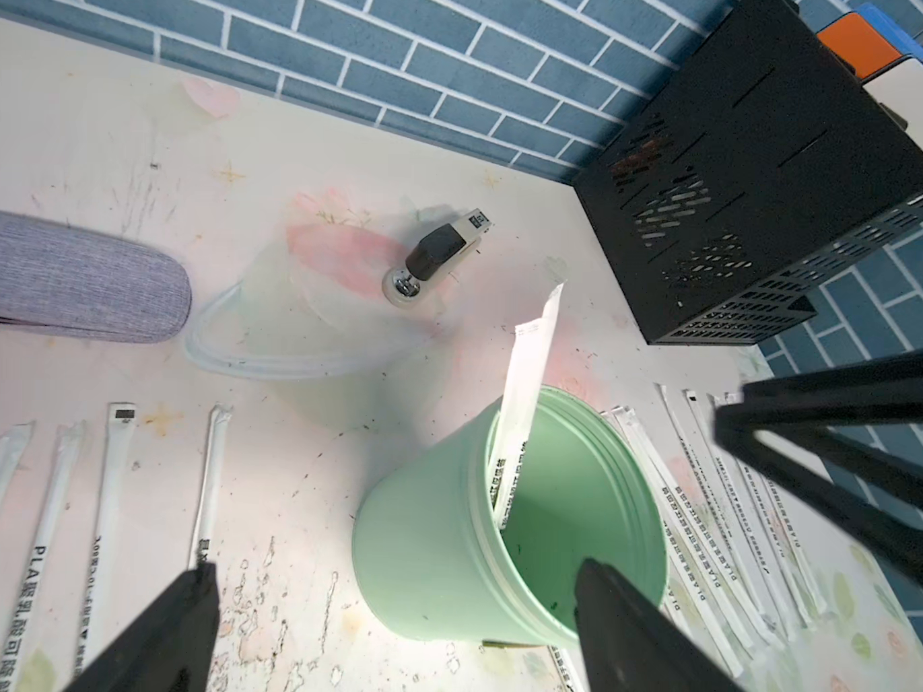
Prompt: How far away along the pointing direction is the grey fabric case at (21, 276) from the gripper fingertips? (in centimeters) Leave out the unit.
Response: 18.0

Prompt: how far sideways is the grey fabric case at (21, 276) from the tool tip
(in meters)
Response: 0.214 to the left

